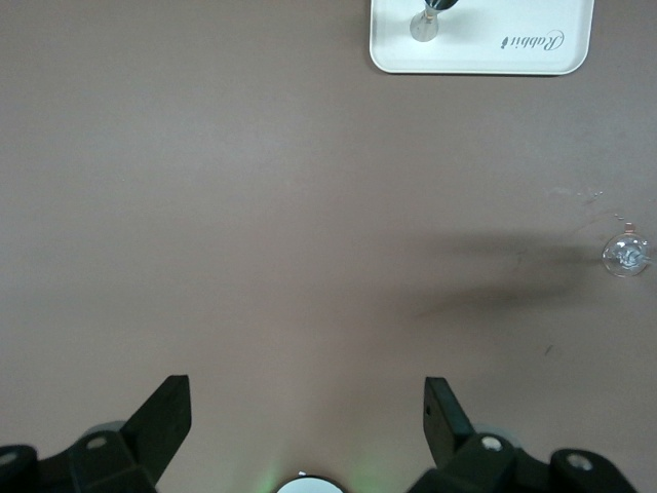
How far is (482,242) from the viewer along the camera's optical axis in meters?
0.619

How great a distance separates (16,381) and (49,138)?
42.9 cm

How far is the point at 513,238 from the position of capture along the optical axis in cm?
61.5

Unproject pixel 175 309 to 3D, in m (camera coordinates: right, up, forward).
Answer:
(-0.261, -0.098, 0.661)

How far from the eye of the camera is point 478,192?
60.7 centimetres

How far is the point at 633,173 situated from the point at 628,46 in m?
0.179

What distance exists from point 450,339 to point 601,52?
47.6cm

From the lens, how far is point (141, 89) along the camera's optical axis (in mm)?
604

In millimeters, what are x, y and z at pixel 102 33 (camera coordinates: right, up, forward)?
(-346, 327, 594)

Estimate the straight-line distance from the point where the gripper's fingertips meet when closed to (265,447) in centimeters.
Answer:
61.0

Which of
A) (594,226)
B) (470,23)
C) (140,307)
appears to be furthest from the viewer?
(140,307)

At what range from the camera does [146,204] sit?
0.634 m

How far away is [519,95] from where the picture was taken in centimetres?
58.0

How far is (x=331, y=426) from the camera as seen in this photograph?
0.682 meters

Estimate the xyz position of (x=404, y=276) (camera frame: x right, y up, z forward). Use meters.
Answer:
(0.116, -0.041, 0.633)

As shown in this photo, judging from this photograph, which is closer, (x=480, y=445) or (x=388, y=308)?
(x=480, y=445)

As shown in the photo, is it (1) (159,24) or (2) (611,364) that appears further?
(2) (611,364)

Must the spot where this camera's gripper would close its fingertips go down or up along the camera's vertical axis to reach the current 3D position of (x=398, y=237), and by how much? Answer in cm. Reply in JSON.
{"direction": "up", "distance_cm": 8.3}

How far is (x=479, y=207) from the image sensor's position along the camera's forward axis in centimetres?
61.0

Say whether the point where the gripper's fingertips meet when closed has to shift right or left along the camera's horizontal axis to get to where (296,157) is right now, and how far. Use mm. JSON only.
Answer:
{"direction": "left", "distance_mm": 44}

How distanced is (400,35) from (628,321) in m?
0.568

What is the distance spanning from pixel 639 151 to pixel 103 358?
91.9cm

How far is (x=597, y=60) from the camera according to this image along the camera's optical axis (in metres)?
0.567

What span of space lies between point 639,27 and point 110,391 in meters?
1.003

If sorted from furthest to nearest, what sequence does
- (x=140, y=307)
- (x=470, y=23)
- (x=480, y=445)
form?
(x=140, y=307) > (x=470, y=23) > (x=480, y=445)

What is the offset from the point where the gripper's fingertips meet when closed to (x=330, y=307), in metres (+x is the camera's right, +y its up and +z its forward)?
(0.007, -0.030, 0.483)
